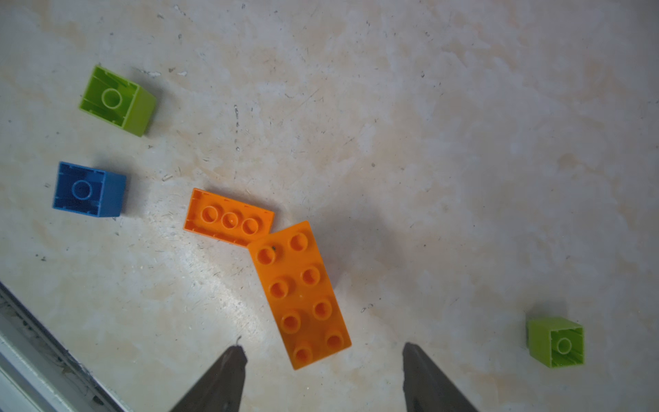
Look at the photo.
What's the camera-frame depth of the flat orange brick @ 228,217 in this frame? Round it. 18 cm
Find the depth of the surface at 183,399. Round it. 7 cm
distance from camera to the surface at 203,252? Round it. 19 cm
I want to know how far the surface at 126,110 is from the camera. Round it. 17 cm
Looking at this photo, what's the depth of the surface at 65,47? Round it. 18 cm
